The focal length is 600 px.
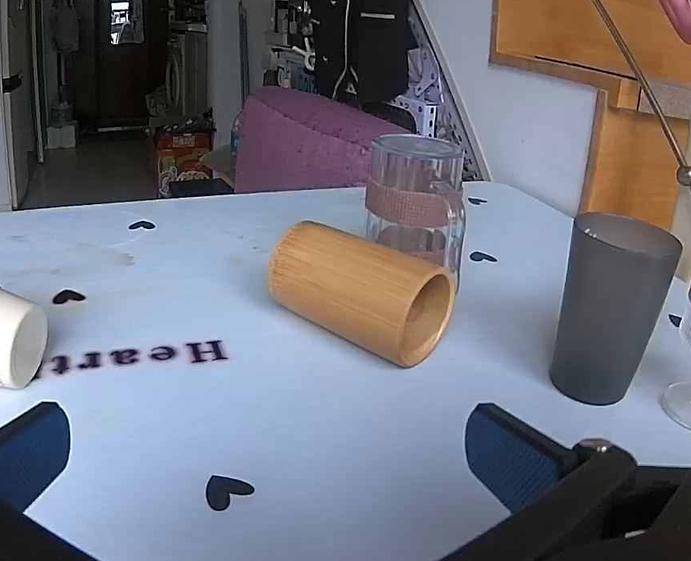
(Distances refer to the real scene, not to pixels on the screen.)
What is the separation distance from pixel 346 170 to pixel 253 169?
1.631 feet

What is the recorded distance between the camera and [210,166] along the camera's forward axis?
2.812m

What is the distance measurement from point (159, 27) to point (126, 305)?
442.0 centimetres

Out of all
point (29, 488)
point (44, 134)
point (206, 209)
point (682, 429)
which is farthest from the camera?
point (44, 134)

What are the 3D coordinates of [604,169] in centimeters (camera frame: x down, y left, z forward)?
(-13.5, -32.7, 69.5)

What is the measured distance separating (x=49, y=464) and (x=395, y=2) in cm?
110.0

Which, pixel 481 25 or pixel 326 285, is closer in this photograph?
pixel 326 285

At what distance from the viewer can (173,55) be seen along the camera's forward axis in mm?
3949

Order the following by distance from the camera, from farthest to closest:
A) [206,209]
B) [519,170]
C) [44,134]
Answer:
[44,134] → [519,170] → [206,209]

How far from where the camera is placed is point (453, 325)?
1.513 ft

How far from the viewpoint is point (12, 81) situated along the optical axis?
8.468 ft

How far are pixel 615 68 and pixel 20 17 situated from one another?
3.023 m

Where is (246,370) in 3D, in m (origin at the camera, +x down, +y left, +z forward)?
(0.059, 0.063, 0.383)

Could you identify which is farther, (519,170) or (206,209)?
(519,170)

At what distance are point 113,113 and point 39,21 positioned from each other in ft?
3.422

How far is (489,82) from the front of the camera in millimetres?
871

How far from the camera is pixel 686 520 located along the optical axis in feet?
0.232

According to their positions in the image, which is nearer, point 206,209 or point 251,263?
point 251,263

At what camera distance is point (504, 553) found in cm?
6.8

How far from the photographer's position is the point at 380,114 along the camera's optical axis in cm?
116.9

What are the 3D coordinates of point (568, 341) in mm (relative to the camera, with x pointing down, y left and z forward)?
(40, -147, 375)

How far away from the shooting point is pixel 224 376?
0.373m

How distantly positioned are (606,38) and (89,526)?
1002 mm
